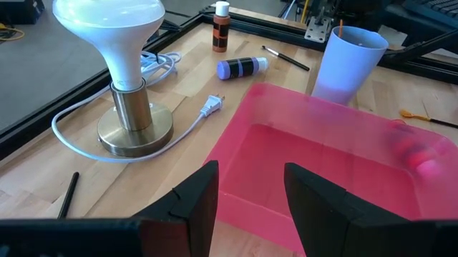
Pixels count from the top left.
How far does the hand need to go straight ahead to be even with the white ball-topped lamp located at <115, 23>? About 11.0 cm.
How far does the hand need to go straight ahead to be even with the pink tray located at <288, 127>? About 23.2 cm.
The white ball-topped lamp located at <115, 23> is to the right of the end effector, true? No
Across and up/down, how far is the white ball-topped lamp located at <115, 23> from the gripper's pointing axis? 10.5 cm to the left / 7.4 cm up.
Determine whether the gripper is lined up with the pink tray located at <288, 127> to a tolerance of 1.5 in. No
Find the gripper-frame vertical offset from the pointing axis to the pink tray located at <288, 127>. 5.9 cm down.
